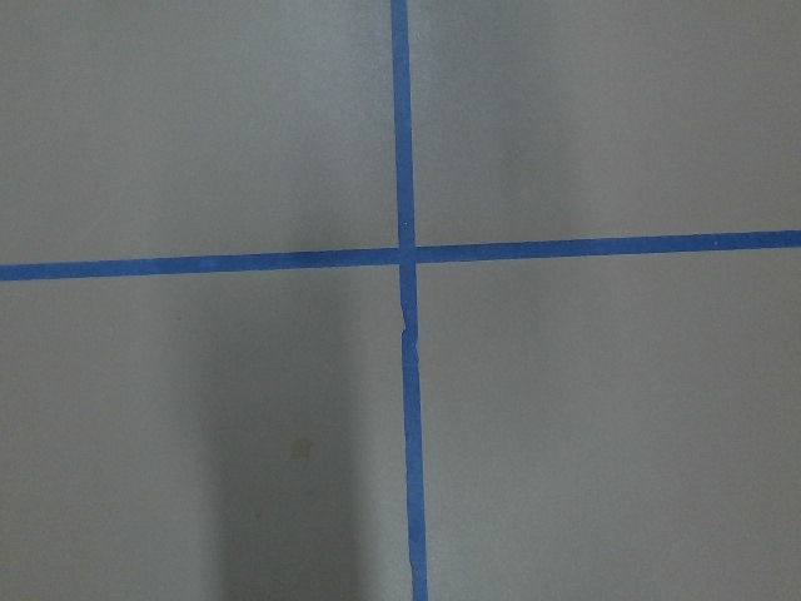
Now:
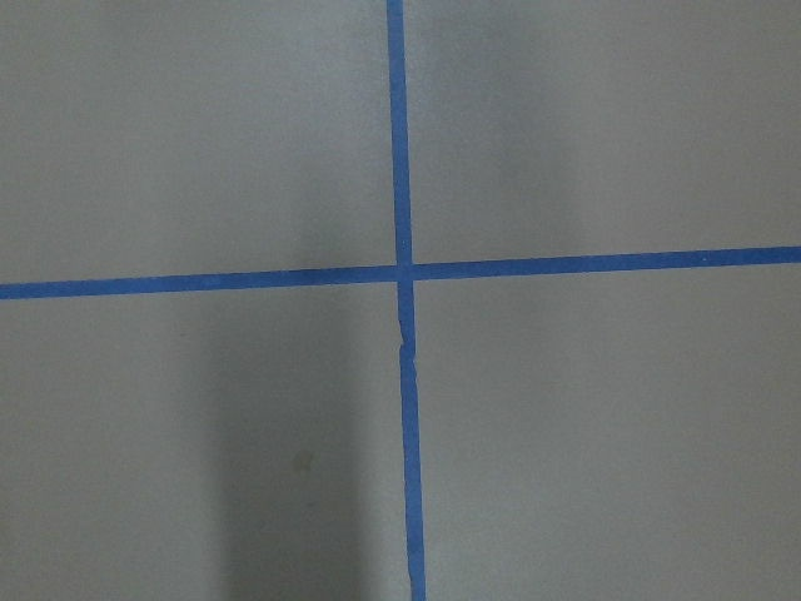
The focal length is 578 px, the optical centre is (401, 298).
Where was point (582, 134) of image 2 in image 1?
[590, 113]
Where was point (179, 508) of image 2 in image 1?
[174, 496]
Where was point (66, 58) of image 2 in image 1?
[56, 30]
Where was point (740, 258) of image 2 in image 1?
[750, 242]
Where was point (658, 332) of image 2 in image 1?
[667, 317]
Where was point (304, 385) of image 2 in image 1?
[303, 370]
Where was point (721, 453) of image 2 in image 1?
[729, 441]
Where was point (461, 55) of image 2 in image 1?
[466, 30]
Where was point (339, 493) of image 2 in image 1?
[339, 481]
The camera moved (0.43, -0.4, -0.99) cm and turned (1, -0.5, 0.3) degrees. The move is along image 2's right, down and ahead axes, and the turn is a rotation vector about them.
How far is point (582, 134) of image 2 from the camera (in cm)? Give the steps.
Same point in image 1: (590, 113)
Lens distortion: small
With the camera's turn undone = (590, 113) rotated by (-1, 0.5, -0.3) degrees = (594, 123)
Disparity in x = 594 - 582 = 12 px
Pixels from centre = 594 - 401 = 193 px
Depth = (focal length × move right - pixels from centre × move ahead) / disparity = (578 × 0.43 - 193 × (-0.99)) / 12 = (248.54 - (-191.07)) / 12 = 439.61 / 12 = 36.6 cm
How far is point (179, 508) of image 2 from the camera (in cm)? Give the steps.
Same point in image 1: (174, 496)
Lens distortion: small
With the camera's turn undone = (174, 496) rotated by (-1, 0.5, -0.3) degrees = (179, 508)
Disparity in x = 179 - 179 = 0 px, too small to triangulate
Depth by eye ≈ 35.4 cm
